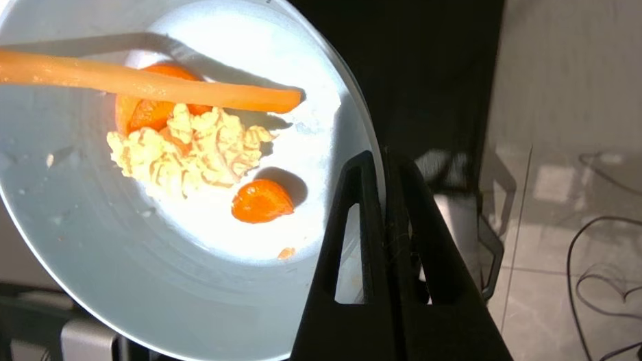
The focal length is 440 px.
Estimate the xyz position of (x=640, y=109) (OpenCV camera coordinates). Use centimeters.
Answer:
(14.7, -3.2, 19.5)

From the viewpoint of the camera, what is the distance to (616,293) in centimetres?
112.5

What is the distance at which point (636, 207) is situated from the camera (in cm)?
104.0

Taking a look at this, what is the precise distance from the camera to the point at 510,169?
3.594 ft

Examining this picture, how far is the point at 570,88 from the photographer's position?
7.84 inches

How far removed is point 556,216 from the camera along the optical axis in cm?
110.0

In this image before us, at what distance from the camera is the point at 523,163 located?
3.545ft

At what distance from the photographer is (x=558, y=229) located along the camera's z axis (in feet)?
3.643

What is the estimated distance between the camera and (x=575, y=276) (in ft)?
3.745

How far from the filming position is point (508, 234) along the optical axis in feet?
3.772
